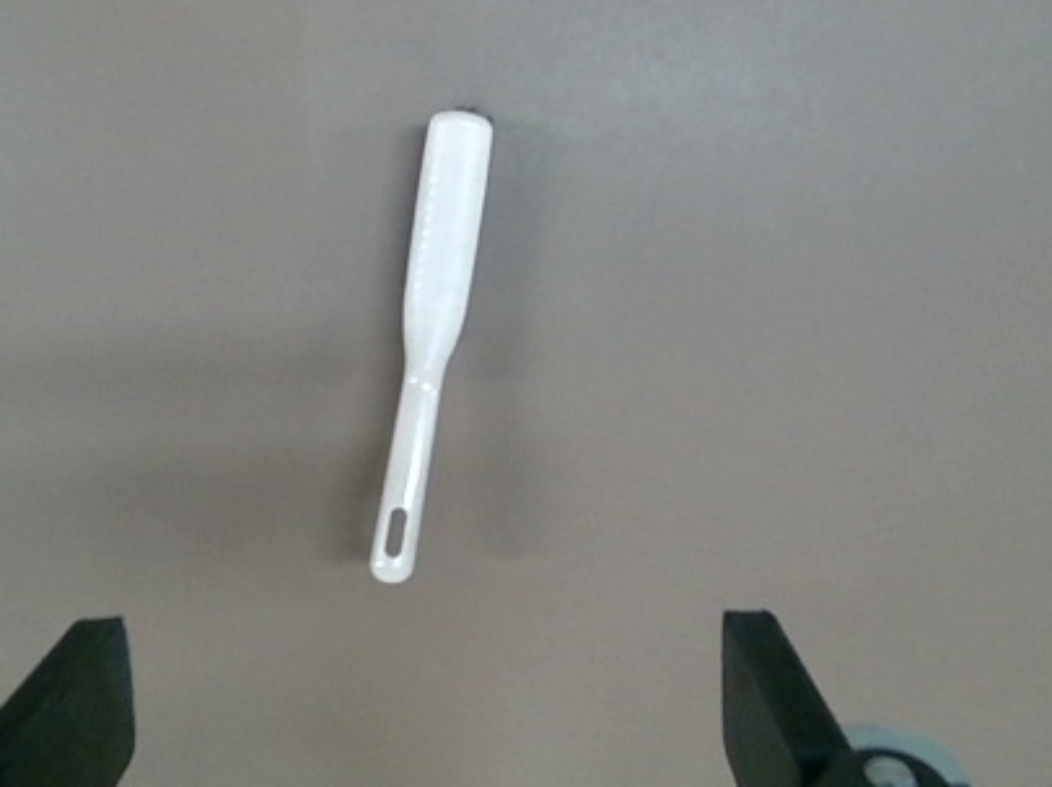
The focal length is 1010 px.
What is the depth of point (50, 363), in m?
0.648
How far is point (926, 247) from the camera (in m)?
0.641
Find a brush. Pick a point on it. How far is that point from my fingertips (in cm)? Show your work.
Where the fingertips would meet: at (427, 630), depth ≈ 16.4 cm
Brush: at (431, 327), depth ≈ 60.0 cm
Ahead = object depth − fingertip depth = 60.0 − 16.4 = 43.6 cm
Right of the fingertips ≈ -2.6 cm
Down from the fingertips ≈ -2.3 cm
Total distance = √(ahead² + right² + down²) = √(43.6² + (-2.6)² + (-2.3)²) = 43.7 cm
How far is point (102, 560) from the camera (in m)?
0.660
